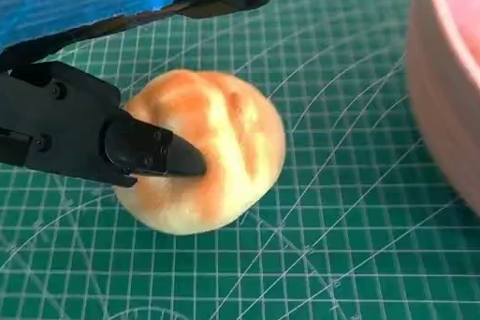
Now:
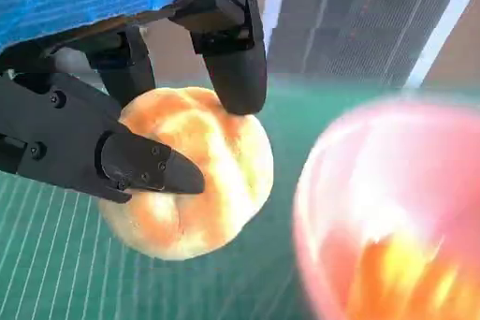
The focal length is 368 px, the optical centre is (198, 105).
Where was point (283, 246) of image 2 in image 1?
[367, 71]
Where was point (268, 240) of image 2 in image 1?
[348, 65]
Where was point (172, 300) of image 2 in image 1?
hidden
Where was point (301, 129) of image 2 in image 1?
out of view
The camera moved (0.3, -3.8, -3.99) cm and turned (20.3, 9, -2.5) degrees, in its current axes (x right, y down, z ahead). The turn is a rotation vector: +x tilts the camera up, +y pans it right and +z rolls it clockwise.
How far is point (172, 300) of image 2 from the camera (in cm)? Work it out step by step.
Match in image 1: hidden, so can't triangulate
Depth: about 21.8 cm
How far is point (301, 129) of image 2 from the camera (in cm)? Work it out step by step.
Match in image 1: out of view, so can't triangulate
Depth: about 34.0 cm
